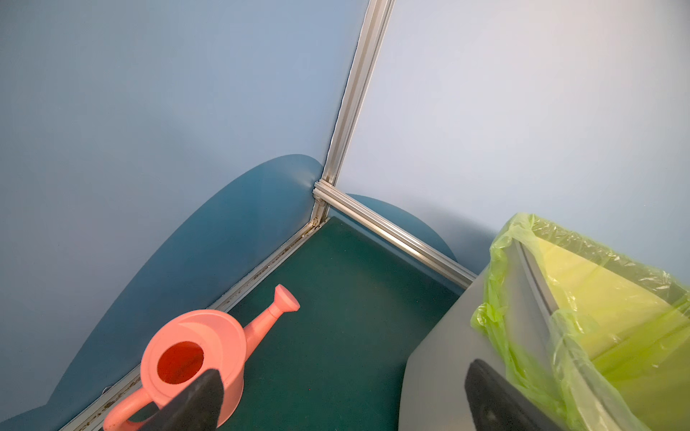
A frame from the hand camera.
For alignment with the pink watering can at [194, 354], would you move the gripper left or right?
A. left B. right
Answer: A
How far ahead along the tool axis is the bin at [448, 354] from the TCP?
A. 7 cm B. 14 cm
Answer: B
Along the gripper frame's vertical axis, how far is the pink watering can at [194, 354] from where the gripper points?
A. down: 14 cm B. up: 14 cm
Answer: A
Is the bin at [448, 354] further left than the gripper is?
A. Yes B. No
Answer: B
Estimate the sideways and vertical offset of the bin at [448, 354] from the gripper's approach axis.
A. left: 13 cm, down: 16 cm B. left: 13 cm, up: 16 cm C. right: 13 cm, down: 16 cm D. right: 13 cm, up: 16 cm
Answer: C
